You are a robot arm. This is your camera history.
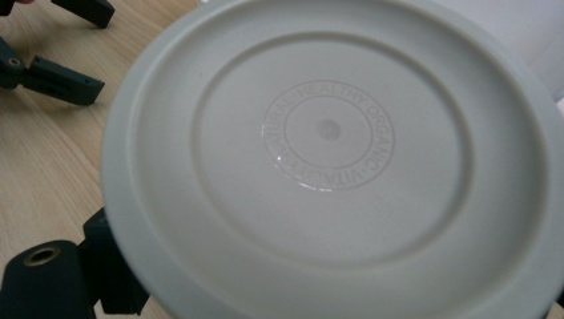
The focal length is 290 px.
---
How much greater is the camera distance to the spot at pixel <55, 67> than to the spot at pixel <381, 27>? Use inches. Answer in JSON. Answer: {"answer_in": 3.4}
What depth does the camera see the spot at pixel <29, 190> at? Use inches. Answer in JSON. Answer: {"answer_in": 6.8}
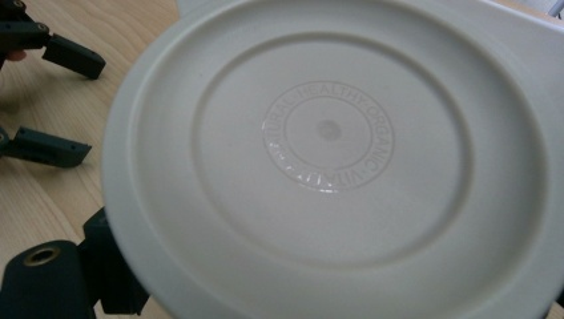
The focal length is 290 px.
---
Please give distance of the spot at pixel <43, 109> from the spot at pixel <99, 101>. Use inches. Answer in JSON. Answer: {"answer_in": 1.7}
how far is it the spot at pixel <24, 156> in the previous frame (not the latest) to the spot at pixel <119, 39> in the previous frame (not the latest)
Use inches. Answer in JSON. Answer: {"answer_in": 5.0}
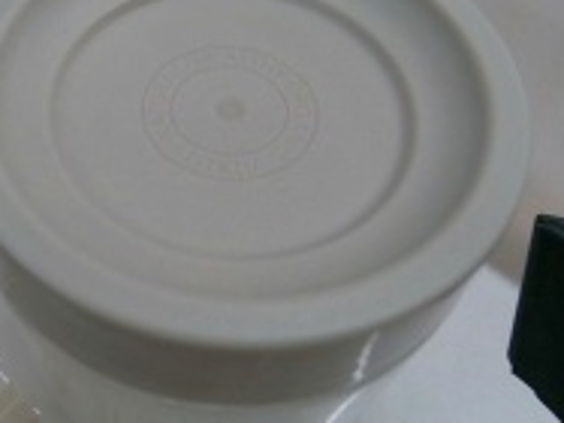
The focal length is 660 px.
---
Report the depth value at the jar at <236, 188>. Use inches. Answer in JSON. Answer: {"answer_in": 3.5}
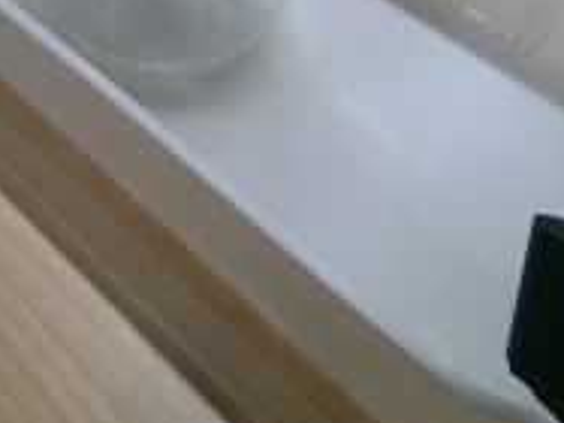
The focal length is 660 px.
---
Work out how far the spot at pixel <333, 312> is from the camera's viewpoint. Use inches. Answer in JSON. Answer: {"answer_in": 4.7}
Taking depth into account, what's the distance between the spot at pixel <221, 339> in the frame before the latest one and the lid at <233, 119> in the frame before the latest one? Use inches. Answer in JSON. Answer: {"answer_in": 1.4}
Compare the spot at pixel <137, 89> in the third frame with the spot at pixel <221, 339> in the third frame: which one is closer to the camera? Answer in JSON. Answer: {"answer": "spot at pixel <221, 339> in the third frame"}
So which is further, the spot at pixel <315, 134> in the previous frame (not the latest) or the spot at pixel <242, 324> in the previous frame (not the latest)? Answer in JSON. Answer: {"answer": "spot at pixel <315, 134> in the previous frame (not the latest)"}
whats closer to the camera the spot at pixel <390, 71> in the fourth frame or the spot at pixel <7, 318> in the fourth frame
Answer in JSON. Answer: {"answer": "spot at pixel <7, 318> in the fourth frame"}
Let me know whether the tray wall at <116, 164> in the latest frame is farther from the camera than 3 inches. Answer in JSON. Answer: {"answer": true}
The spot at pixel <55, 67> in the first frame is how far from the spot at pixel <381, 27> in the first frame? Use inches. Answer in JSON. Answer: {"answer_in": 7.7}
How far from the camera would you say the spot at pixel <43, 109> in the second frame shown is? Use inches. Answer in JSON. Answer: {"answer_in": 9.5}
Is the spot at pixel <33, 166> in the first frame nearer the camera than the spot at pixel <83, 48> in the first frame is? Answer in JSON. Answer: {"answer": true}
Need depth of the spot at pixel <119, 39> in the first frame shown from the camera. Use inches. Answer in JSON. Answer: {"answer_in": 10.0}
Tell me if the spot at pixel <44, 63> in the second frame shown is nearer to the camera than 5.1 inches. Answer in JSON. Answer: {"answer": false}
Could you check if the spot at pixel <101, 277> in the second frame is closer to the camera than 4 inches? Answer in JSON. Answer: {"answer": true}
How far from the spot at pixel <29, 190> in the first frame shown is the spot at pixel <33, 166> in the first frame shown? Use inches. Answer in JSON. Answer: {"answer_in": 0.7}
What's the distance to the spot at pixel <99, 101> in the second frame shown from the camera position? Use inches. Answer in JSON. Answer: {"answer_in": 9.8}
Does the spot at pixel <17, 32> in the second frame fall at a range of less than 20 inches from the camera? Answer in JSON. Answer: {"answer": true}
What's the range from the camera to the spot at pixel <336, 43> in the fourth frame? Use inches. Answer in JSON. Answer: {"answer_in": 8.4}
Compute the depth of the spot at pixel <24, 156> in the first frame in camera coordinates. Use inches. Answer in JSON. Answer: {"answer_in": 7.3}
